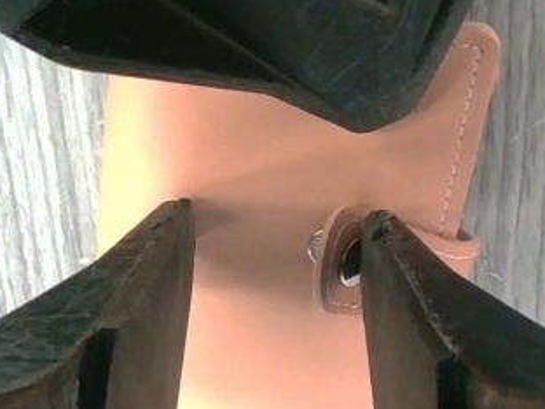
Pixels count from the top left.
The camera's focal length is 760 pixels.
Q: What's the depth to the surface at 130,187?
a: 29.0 cm
b: 14.8 cm
A: b
Q: Check: the surface at 327,324 nearer than 28 cm to camera?
a: Yes
b: No
A: a
Q: How far away does the surface at 81,189 sit from the point where this was shot?
a: 34.6 cm
b: 17.7 cm
c: 9.1 cm
A: b
Q: I wonder if the surface at 18,4 is further away from the camera than the surface at 395,23.
a: Yes
b: No
A: b
Q: what is distance of the surface at 177,30 to the camera
a: 46.0 cm
b: 9.9 cm
c: 21.3 cm
A: b
